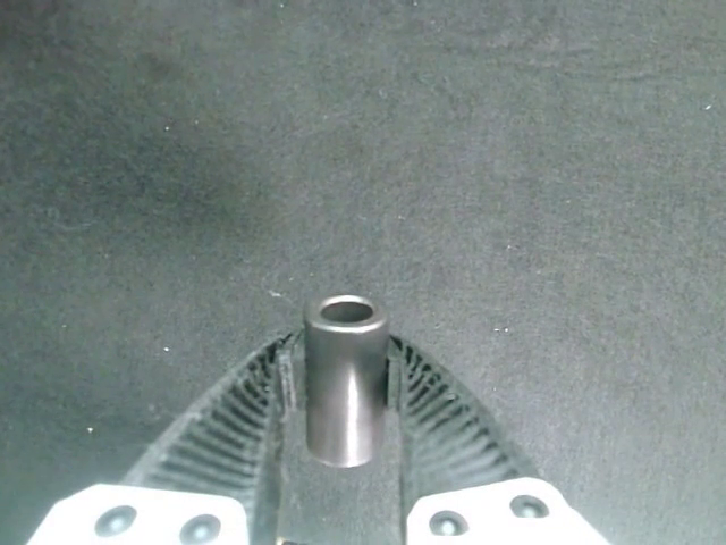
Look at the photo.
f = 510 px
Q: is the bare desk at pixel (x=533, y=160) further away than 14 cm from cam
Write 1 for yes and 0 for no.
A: 1
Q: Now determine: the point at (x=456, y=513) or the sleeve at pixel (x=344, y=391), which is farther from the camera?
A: sleeve at pixel (x=344, y=391)
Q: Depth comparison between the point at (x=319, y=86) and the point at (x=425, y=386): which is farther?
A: point at (x=319, y=86)
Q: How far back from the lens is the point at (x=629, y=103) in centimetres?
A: 21.5
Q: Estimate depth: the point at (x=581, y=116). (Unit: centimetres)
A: 21.3
